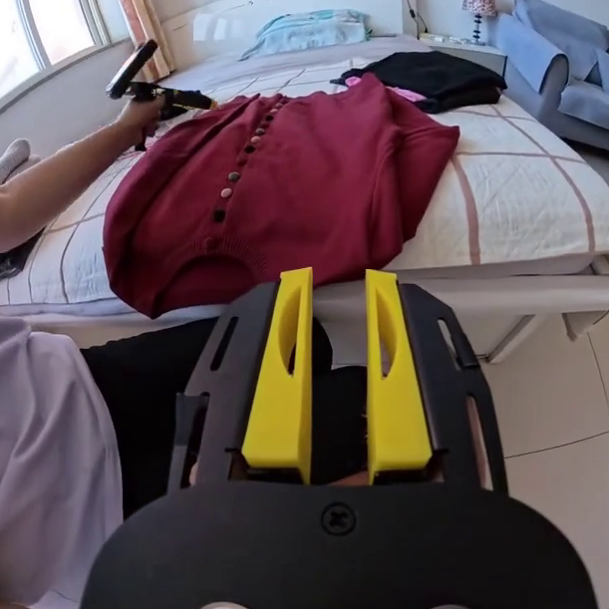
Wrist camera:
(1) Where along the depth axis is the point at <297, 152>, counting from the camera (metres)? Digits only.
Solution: 0.402
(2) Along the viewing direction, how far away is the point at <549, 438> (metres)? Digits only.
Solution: 0.545
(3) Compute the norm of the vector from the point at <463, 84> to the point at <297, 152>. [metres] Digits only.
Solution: 0.406
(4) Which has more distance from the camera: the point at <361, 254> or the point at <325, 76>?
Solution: point at <325, 76>
